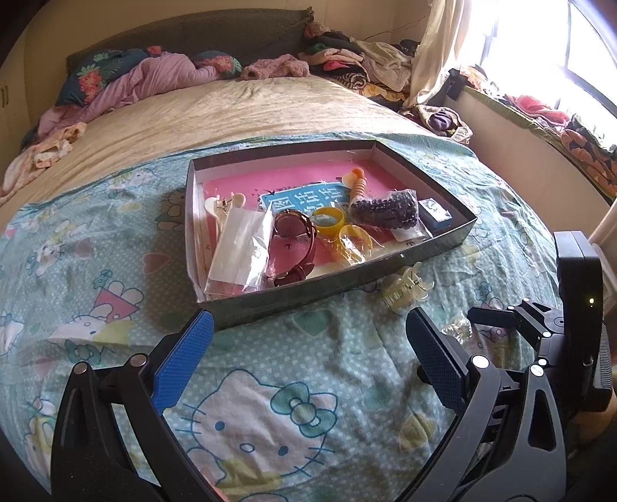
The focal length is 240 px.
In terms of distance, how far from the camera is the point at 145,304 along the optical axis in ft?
0.54

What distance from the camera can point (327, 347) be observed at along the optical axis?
0.16 metres

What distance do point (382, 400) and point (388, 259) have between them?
0.355 ft

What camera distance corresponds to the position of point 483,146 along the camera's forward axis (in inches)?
50.58

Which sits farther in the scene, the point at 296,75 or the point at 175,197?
the point at 296,75

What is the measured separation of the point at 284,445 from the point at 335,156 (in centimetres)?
36.8

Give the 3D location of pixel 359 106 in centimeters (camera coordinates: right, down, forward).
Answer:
(18.2, -49.8, 73.0)

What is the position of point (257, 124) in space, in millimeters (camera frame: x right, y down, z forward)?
(-115, -276, 482)

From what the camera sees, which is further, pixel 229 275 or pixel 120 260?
pixel 120 260

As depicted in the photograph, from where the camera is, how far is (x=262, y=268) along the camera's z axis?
0.554 feet

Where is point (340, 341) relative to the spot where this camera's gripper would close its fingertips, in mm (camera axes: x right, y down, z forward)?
(24, 36, 36)

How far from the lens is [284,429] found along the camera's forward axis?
0.12 metres

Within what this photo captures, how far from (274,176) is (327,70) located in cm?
151.0

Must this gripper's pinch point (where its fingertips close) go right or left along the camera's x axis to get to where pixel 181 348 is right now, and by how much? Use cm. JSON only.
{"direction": "left", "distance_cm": 4.9}

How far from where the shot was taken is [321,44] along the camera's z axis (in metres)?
1.25

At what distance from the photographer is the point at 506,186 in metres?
0.40

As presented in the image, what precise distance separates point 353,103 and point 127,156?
74.9cm

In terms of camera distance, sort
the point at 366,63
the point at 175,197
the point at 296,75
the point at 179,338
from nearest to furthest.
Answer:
the point at 179,338, the point at 175,197, the point at 296,75, the point at 366,63

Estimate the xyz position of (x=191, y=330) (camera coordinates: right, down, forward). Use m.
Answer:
(-0.049, 0.035, 0.087)

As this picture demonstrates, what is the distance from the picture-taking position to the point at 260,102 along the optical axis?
643 mm

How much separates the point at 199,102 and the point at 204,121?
0.938 ft

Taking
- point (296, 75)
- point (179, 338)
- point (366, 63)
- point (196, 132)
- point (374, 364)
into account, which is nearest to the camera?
point (179, 338)

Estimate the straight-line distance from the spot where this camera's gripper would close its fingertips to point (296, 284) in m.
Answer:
0.02

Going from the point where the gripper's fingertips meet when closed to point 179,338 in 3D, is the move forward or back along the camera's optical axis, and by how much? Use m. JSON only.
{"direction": "back", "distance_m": 0.051}

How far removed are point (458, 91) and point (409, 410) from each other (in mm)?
2105

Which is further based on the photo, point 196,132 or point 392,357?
point 196,132

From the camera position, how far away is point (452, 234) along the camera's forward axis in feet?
0.70
